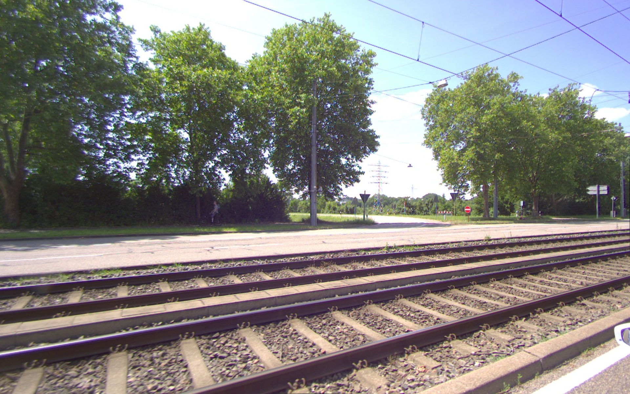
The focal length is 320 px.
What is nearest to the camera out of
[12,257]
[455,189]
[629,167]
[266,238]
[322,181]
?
[12,257]

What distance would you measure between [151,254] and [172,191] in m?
19.5

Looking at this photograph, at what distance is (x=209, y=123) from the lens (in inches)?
900

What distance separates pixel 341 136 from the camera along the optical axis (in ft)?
95.0

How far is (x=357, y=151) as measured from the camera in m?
29.4

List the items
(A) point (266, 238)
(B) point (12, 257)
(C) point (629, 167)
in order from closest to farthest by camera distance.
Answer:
(B) point (12, 257) → (A) point (266, 238) → (C) point (629, 167)

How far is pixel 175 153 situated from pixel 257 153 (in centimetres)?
615

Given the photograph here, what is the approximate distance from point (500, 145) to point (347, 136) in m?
18.9

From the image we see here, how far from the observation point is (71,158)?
1958cm

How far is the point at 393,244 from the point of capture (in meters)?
10.7

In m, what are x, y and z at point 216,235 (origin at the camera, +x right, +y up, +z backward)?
(-4.73, -1.64, -15.07)

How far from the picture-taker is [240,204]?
96.6 ft

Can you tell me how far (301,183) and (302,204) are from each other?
48.2 meters

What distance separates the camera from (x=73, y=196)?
73.1 feet

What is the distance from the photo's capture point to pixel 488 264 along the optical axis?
7.96 m

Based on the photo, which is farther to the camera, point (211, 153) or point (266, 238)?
point (211, 153)

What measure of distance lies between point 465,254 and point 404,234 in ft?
18.6

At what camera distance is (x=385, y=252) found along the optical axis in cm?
945

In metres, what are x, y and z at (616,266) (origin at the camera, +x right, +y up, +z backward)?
(7.82, -1.68, -8.46)

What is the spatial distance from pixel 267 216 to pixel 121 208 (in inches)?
475

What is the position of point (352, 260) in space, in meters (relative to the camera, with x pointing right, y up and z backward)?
(0.95, -1.57, -8.71)

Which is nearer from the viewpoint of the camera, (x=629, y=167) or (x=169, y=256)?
(x=169, y=256)

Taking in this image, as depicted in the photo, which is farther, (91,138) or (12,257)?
(91,138)
